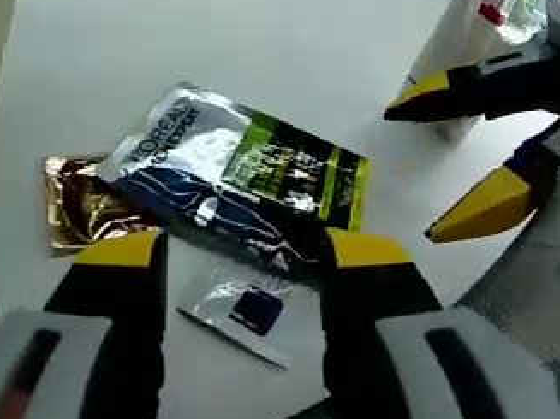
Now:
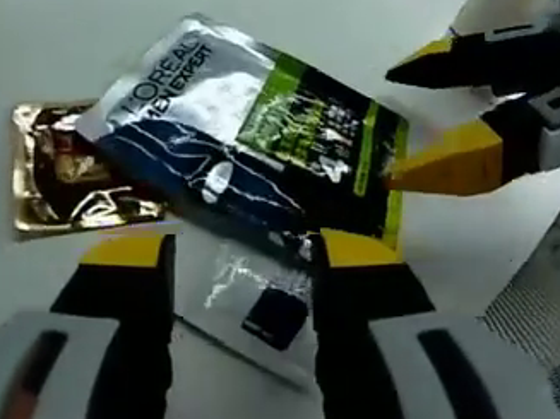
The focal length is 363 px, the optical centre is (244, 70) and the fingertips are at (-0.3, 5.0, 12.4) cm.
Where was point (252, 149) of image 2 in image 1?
[234, 187]
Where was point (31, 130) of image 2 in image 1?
[59, 176]
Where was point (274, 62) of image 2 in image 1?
[251, 119]
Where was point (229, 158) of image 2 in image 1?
[216, 194]
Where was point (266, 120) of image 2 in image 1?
[244, 165]
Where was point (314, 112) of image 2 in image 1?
[284, 157]
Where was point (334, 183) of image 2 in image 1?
[301, 211]
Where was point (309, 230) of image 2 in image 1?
[279, 244]
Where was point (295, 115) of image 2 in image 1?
[268, 160]
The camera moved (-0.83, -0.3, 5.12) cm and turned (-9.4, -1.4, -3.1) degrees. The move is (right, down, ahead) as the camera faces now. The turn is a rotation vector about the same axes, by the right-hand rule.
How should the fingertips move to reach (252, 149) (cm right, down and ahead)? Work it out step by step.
Match in image 1: (234, 187)
Lens distortion: too large to triangulate
Depth by eye ≈ 17.1 cm
Right of the camera = (x − centre x) × depth ÷ focal length = (252 − 244) × 17.1 ÷ 363 = 0.4 cm
Down from the camera = (y − centre y) × depth ÷ focal length = (149 − 70) × 17.1 ÷ 363 = 3.7 cm
From the fingertips = (right, down, depth) − fingertips = (0.4, 3.7, 17.1) − (-0.3, 5.0, 12.4) = (0.7, -1.3, 4.7) cm
Would the fingertips close on that exact spot? no
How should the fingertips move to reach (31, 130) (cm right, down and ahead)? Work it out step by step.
Match in image 1: (59, 176)
Lens distortion: large, but it has little effect on this depth
With the camera's turn undone = (59, 176) rotated by (9.4, 1.4, 3.1) degrees = (72, 104)
Disparity in x = 72 − 31 = 41 px
Pixels from centre = 72 − 244 = -172 px
Depth = (focal length × move right − pixels from centre × move ahead) ÷ disparity = (363 × (-0.83) − (-172) × 5.12) ÷ 41 = (-301.29 − (-880.64)) ÷ 41 = 579.35 ÷ 41 = 14.1 cm
Right of the camera ≈ -9.6 cm
Down from the camera ≈ 2.7 cm
From the fingertips = (right, down, depth) − fingertips = (-9.6, 2.7, 14.1) − (-0.3, 5.0, 12.4) = (-9.3, -2.3, 1.7) cm
Would the fingertips close on that exact spot? no
